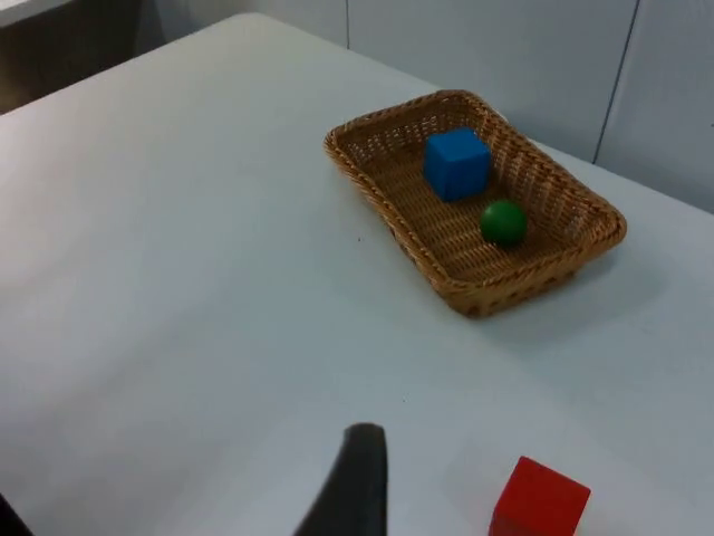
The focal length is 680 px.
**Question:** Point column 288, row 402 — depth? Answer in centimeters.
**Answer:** about 56.3 cm

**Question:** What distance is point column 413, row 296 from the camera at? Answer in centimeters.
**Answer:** about 64.8 cm

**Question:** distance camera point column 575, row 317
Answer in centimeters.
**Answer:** about 62.8 cm

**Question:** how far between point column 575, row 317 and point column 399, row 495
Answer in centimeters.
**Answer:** about 24.4 cm

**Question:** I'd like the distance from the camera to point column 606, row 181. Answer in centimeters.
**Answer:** about 77.5 cm

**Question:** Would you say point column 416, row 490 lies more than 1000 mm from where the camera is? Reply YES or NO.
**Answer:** NO

